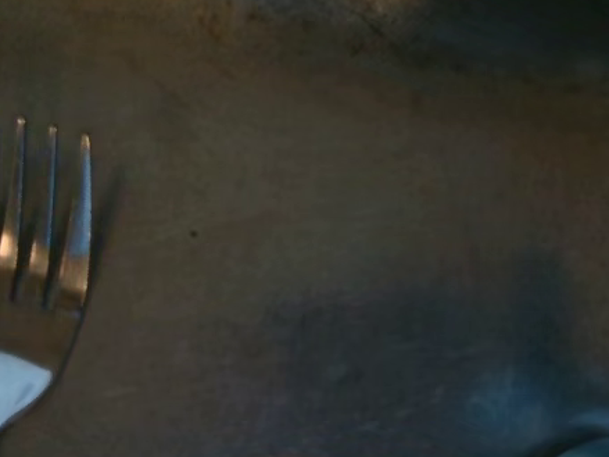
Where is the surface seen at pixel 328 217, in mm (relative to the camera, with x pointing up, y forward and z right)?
(3, 201, 6)

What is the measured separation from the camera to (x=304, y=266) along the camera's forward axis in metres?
0.20

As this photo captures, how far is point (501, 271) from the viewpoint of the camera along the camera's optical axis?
202mm

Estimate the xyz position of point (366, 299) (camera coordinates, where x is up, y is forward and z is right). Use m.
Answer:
(-0.017, 0.197, 0.015)

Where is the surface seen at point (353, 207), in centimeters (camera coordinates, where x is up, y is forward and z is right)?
(0.5, 20.3, 1.2)

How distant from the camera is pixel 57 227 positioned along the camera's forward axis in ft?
0.64

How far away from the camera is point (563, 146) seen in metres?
0.21

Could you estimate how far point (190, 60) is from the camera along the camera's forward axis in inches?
8.13

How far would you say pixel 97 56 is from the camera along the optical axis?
0.672 feet

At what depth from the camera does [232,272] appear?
19.6cm

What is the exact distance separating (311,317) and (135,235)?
0.04 m

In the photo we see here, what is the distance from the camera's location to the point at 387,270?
0.20 m

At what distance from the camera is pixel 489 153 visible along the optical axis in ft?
0.69
